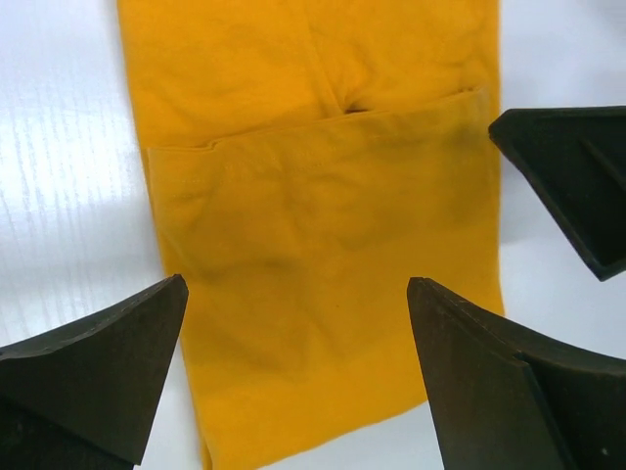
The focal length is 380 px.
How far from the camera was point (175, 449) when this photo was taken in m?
0.22

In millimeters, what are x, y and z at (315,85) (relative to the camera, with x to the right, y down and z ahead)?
(0, -82, 202)

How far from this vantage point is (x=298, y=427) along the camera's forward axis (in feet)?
0.74

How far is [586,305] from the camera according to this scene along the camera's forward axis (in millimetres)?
324

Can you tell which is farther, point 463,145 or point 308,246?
point 463,145

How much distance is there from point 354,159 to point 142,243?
12.1 cm

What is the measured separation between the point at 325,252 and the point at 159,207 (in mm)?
90

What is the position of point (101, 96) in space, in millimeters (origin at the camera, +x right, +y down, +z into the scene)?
(-100, -67, 176)

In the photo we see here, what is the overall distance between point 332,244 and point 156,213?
0.309 ft

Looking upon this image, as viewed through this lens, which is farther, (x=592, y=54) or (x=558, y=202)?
(x=592, y=54)

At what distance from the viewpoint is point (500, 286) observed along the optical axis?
10.78 inches

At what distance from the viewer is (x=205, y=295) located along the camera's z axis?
0.638 feet

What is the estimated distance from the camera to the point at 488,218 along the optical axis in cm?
26.0

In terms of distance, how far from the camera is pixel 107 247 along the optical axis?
189 millimetres

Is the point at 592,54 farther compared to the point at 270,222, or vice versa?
the point at 592,54

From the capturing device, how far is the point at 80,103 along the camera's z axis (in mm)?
174

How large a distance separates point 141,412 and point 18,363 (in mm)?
49

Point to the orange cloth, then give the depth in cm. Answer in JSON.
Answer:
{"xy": [324, 225], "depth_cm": 21.5}
